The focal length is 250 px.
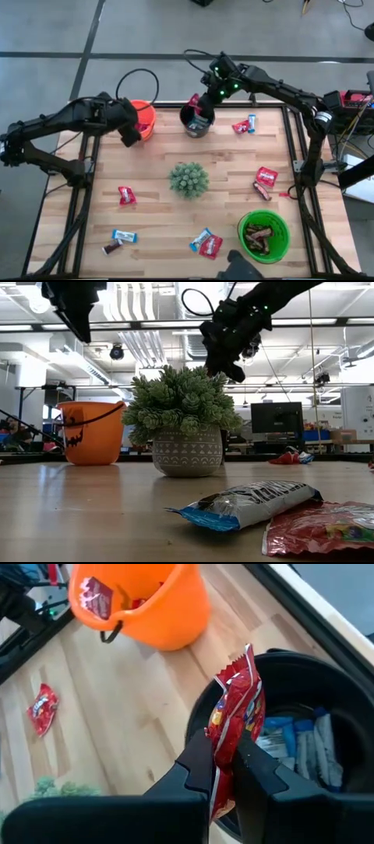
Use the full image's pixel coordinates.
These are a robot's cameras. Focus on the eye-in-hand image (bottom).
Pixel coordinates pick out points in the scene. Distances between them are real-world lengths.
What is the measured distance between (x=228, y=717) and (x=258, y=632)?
10.68 inches

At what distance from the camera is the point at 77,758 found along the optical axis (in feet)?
1.393

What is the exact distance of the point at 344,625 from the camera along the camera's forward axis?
10.94 inches

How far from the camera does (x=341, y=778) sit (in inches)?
8.89

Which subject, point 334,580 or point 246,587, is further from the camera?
point 334,580

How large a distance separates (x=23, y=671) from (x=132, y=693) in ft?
0.997

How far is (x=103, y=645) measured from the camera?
46.6 centimetres

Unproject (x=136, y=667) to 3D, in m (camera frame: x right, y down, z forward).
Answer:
(-0.082, -0.059, 0.418)

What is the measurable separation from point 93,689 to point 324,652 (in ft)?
1.195

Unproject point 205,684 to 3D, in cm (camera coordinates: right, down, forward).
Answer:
(2.6, -2.7, 35.2)

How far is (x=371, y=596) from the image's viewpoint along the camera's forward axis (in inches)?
40.82

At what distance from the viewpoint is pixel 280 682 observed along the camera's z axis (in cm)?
23.8

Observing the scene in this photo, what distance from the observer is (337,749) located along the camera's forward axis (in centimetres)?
23.7

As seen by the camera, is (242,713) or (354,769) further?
(354,769)

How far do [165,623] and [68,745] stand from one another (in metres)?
0.282

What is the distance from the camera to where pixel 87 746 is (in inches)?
16.63

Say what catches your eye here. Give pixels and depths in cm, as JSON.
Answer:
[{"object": "black bucket", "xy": [298, 727], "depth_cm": 26.5}, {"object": "red candy", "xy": [235, 720], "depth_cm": 9.7}]

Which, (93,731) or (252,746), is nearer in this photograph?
(252,746)
